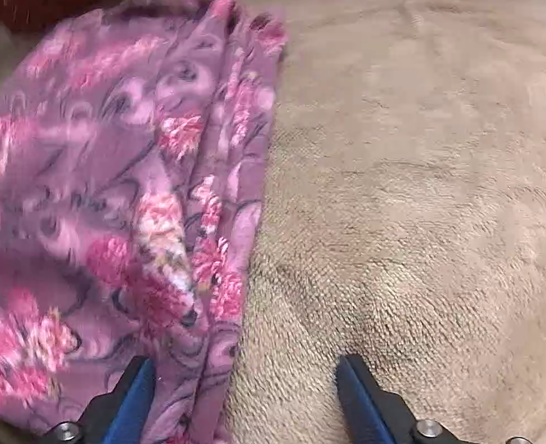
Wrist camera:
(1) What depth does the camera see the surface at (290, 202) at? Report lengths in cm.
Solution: About 15 centimetres.
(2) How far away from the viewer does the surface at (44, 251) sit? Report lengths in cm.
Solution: About 12 centimetres.
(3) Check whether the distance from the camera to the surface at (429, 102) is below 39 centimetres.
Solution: Yes.
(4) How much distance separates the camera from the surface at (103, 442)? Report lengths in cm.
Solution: About 6 centimetres.
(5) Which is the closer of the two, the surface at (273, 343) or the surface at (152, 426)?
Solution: The surface at (152, 426).
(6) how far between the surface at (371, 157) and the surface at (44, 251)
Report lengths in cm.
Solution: About 15 centimetres.
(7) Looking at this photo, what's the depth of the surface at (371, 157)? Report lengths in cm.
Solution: About 15 centimetres.
